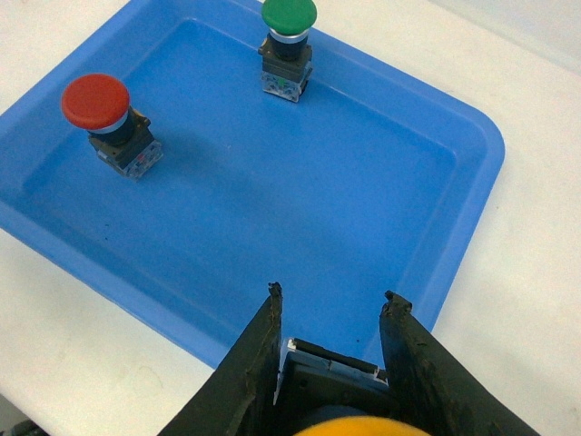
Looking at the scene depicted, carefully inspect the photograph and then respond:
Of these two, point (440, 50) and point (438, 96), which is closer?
point (438, 96)

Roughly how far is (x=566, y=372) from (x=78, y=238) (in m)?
0.35

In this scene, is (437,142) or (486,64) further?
(486,64)

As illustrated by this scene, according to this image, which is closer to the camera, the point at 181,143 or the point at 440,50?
the point at 181,143

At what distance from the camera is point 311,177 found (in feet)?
0.93

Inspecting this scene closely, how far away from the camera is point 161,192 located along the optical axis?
0.889 ft

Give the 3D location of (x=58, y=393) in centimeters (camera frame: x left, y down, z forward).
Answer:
(14.7, 10.4, 22.3)

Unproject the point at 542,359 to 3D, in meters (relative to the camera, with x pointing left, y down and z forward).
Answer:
(-0.170, 0.092, 0.248)

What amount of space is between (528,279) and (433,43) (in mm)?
235

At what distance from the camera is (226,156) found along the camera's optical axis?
286 mm

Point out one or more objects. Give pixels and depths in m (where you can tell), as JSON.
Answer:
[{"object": "yellow button", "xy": [363, 425]}, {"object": "tray", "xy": [472, 146], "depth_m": 0.283}, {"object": "red button", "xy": [95, 102], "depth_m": 0.211}]

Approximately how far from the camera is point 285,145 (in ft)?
0.96

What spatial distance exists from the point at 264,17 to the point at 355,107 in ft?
0.35

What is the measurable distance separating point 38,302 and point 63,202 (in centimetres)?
7.3

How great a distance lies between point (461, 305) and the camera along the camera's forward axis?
0.26 meters

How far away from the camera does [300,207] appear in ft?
0.90

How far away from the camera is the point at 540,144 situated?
31.2cm

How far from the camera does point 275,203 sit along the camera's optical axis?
274mm
